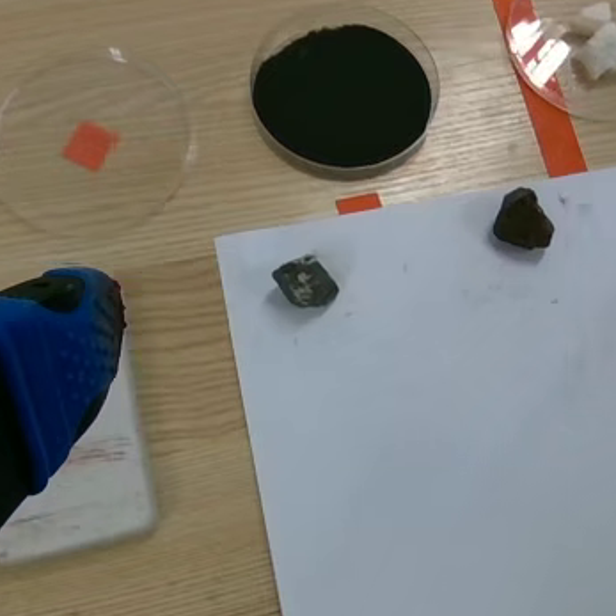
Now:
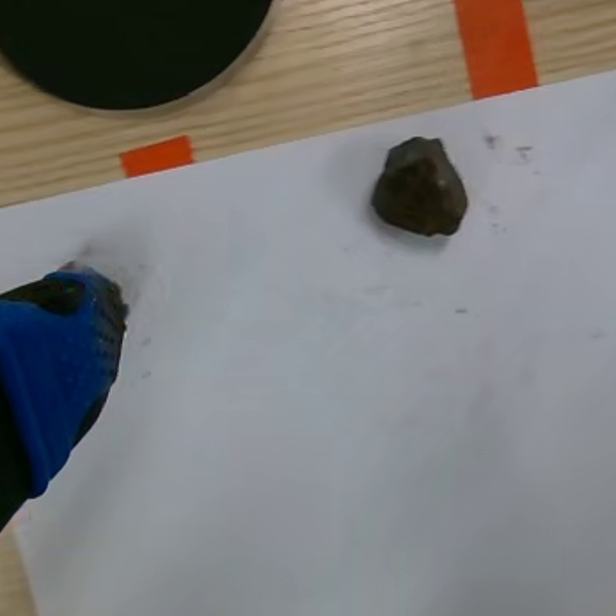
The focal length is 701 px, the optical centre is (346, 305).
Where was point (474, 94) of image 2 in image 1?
[549, 175]
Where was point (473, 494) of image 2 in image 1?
[572, 428]
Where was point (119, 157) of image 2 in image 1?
[335, 202]
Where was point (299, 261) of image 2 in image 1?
[446, 267]
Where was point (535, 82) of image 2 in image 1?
[585, 169]
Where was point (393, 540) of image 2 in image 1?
[518, 460]
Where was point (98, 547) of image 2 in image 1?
[309, 456]
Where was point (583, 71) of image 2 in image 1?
[614, 164]
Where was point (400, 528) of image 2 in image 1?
[523, 451]
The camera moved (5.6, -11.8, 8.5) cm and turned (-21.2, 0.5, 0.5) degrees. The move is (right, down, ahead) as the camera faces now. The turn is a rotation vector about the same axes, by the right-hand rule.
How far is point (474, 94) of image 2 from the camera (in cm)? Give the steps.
In image 1: (549, 175)
Lens distortion: small
Without the rotation = (549, 175) rotated by (21.2, -0.5, -0.5) degrees = (571, -129)
Disparity in y = -129 − 94 = -223 px
Pixels from centre = -129 − 305 = -434 px
Depth = (focal length × move down − pixels from centre × move ahead) ÷ disparity = (701 × (-11.8) − (-434) × 8.5) ÷ (-223) = (-8271.8 − (-3689)) ÷ (-223) = -4582.8 ÷ (-223) = 20.6 cm
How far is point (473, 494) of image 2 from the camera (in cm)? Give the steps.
In image 1: (572, 428)
Lens distortion: small
Without the rotation = (572, 428) rotated by (21.2, -0.5, -0.5) degrees = (566, 164)
Disparity in y = 164 − 494 = -330 px
Pixels from centre = 164 − 305 = -141 px
Depth = (focal length × move down − pixels from centre × move ahead) ÷ disparity = (701 × (-11.8) − (-141) × 8.5) ÷ (-330) = (-8271.8 − (-1198.5)) ÷ (-330) = -7073.3 ÷ (-330) = 21.4 cm
